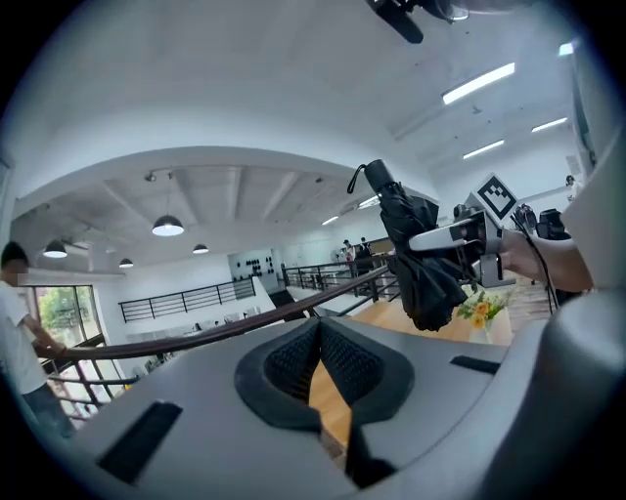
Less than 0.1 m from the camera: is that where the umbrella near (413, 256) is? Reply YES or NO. NO
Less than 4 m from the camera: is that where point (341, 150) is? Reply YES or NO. YES
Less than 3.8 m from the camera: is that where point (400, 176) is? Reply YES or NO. YES
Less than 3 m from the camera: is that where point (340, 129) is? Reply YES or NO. YES
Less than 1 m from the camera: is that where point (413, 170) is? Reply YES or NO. NO
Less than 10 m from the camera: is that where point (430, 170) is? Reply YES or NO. YES
